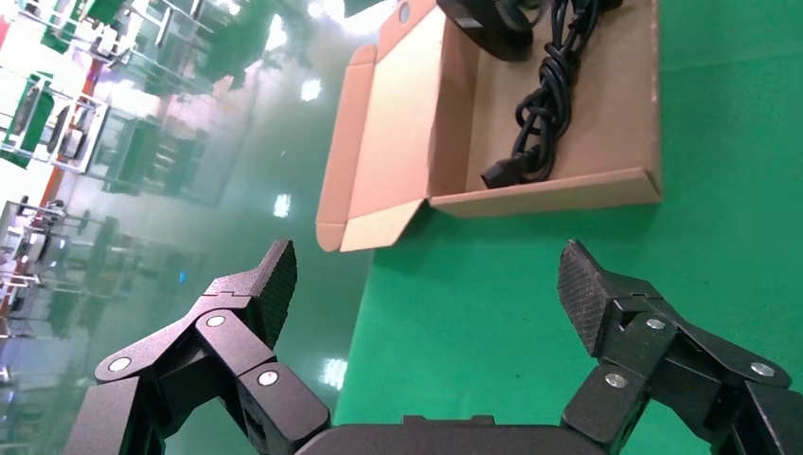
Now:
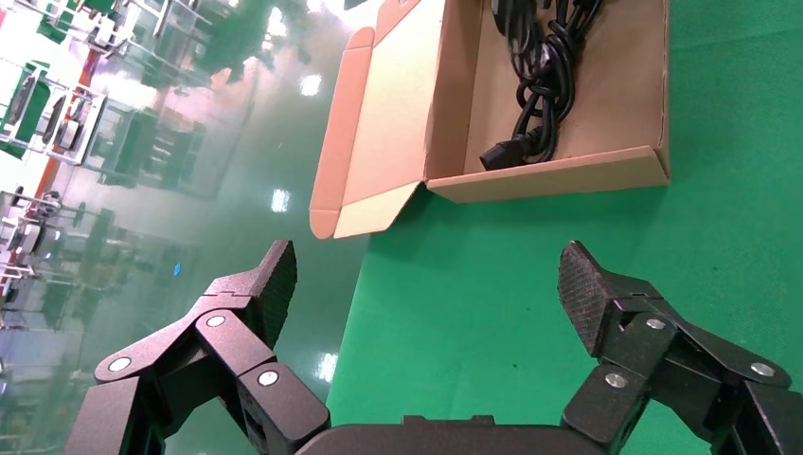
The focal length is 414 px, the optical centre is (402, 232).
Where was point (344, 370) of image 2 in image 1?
[352, 379]
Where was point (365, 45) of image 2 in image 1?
[368, 61]
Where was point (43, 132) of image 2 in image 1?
[47, 141]
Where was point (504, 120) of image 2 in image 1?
[503, 139]
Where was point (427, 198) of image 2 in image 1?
[430, 215]
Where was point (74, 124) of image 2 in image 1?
[78, 133]
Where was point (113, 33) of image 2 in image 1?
[115, 43]
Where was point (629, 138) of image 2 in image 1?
[623, 157]
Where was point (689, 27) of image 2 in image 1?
[678, 52]
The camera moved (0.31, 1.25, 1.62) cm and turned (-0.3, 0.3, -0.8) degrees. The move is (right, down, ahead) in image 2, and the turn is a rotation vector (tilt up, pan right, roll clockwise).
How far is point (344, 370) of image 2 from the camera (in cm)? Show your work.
In image 1: (352, 379)
Lens distortion: small
Without the rotation = (352, 379) rotated by (0.3, -0.3, 0.8) degrees = (348, 376)
Parallax in y = 376 - 370 = 6 px, too small to triangulate
Depth ≈ 44.4 cm
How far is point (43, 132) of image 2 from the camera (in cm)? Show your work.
In image 1: (47, 141)
Lens distortion: small
Without the rotation = (47, 141) rotated by (0.3, -0.3, 0.8) degrees = (44, 133)
Parallax in x = 44 - 43 = 1 px, too small to triangulate
Depth ≈ 415.0 cm
